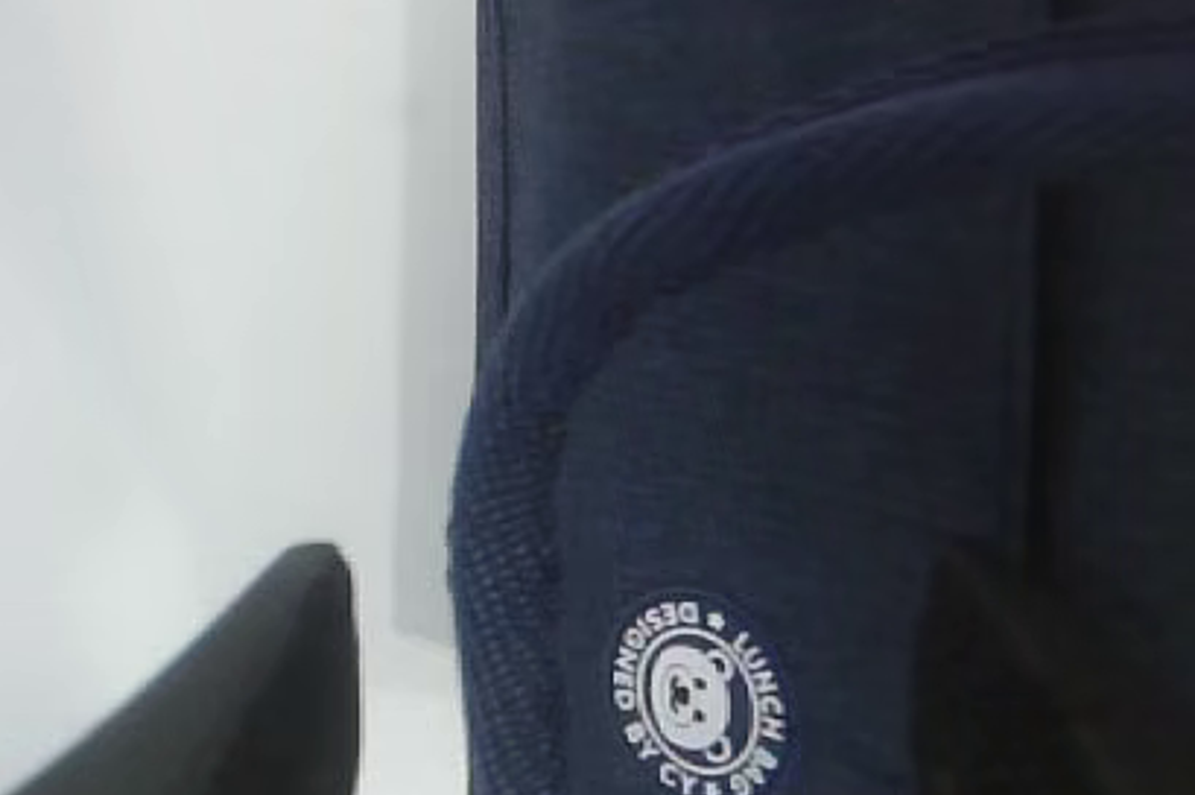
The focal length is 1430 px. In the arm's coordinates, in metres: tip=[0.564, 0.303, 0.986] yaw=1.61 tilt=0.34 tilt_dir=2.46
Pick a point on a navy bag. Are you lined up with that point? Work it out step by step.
Navy bag: pixel (1000, 524)
Where the gripper would land: (412, 295)
Error right in the picture ≈ 0.029 m
Error up in the picture ≈ 0.010 m, after correcting for the viewing angle (in raw pixels, the point is below the landing spot)
Picture right, in the arm's axes = (cos(yaw), sin(yaw)) = (cos(1.61), sin(1.61)) = (-0.039, 0.999)
Picture up, in the arm's axes = (-sin(yaw), cos(yaw)) = (-0.999, -0.039)
Move = error right × picture right + error up × picture up = 0.029 × (-0.039, 0.999) + 0.010 × (-0.999, -0.039) = (-0.011, 0.029) m
Target = tip + move = (0.564, 0.303) + (-0.011, 0.029) = (0.553, 0.332) m
Length of the move = √((-0.011)² + 0.029²) = 0.031 m
Lined up (within 0.02 m)? 0.031 ≥ 0.02, so no
